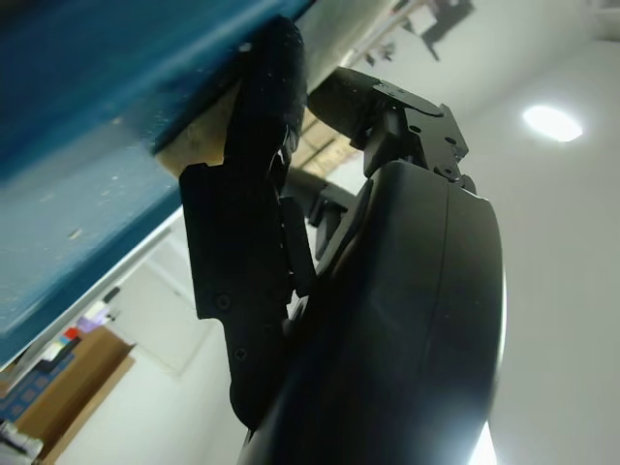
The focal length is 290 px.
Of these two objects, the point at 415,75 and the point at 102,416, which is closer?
the point at 102,416

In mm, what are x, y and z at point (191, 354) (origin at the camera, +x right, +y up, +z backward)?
(-1338, -1580, -3616)

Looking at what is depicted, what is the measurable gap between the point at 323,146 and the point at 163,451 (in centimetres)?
375.6

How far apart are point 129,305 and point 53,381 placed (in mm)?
973

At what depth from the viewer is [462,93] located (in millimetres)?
3915

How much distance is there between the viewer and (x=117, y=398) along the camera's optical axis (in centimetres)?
287.6

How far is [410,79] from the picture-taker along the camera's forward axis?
3.787 m

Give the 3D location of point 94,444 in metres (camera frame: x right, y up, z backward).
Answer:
(-1.855, -1.970, -2.573)

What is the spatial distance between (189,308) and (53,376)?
1.513 meters

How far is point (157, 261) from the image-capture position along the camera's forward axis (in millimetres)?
3705

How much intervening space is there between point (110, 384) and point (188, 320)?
1.078 m

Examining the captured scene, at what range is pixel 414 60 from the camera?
11.948 feet

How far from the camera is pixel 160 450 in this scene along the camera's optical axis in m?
2.915

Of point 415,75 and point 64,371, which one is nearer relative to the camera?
point 64,371

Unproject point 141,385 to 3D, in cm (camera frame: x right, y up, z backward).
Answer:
(-167.3, -168.3, -308.2)

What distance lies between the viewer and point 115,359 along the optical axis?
303.5 cm

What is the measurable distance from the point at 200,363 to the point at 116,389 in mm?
946

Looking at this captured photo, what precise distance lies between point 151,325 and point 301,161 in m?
2.701

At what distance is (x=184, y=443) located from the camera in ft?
10.165

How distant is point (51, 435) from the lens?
93.77 inches
